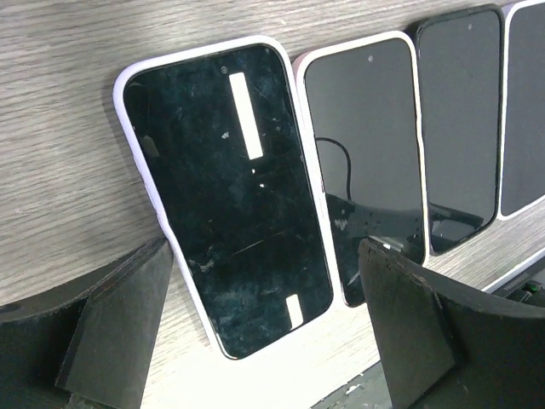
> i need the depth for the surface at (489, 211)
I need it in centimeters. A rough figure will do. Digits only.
24
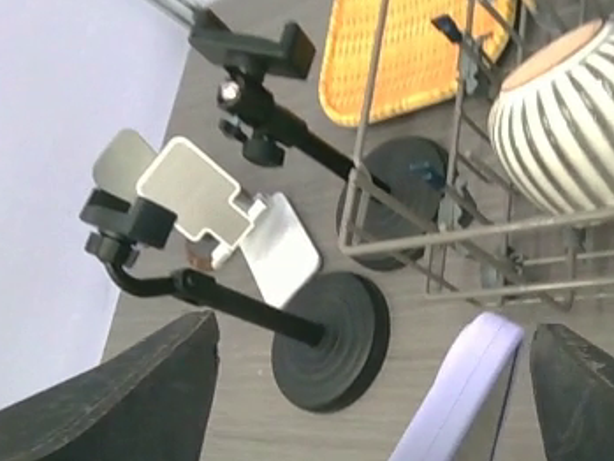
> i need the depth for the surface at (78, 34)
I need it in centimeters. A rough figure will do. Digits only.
89
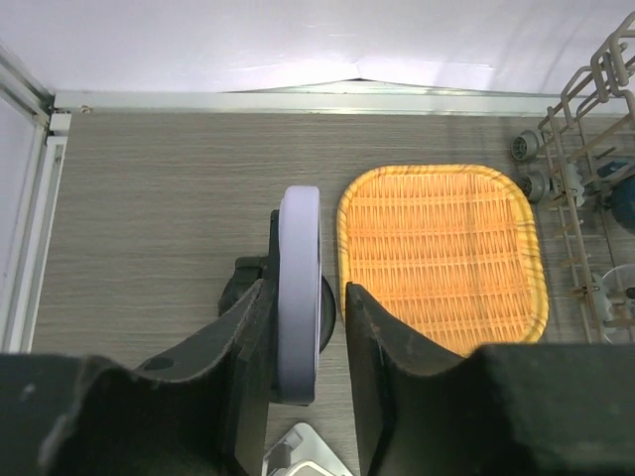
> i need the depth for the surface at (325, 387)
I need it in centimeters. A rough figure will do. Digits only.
37
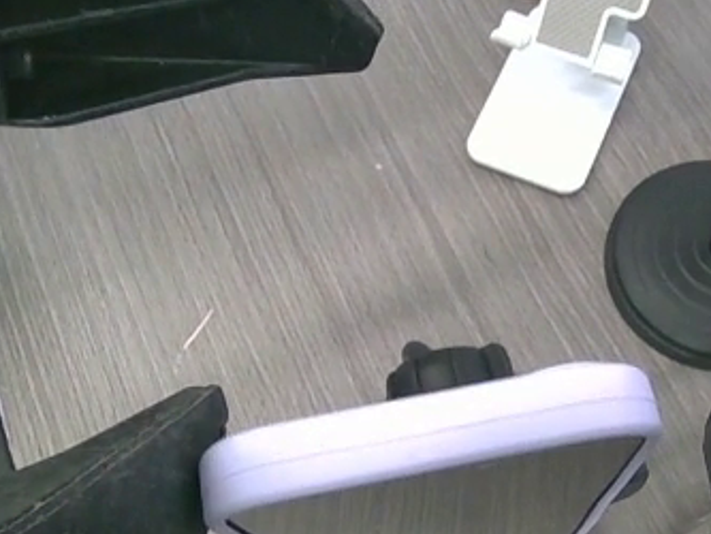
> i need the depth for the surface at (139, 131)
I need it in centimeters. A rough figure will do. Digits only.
48
